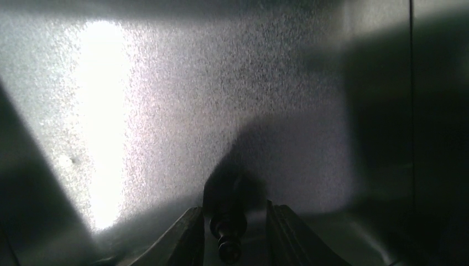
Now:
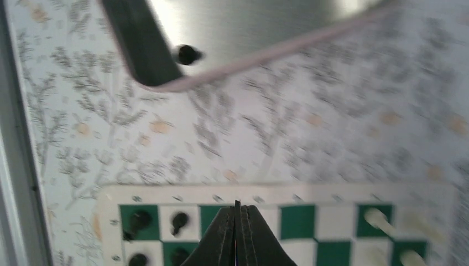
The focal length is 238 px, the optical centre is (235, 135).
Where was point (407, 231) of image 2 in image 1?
out of view
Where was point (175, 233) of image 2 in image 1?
out of view
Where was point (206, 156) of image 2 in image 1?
out of view
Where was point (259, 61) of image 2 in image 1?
out of view
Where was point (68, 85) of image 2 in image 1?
out of view
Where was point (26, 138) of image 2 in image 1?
out of view
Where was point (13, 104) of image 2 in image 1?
out of view
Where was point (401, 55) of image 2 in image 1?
out of view
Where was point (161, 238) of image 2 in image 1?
out of view
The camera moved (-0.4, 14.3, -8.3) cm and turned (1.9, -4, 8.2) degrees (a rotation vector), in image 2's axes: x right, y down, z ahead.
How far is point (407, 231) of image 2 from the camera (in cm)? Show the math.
Match in image 1: out of view, so can't triangulate
Estimated depth ≈ 22.6 cm
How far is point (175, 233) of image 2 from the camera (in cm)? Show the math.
Match in image 1: out of view, so can't triangulate
Estimated depth ≈ 21.8 cm
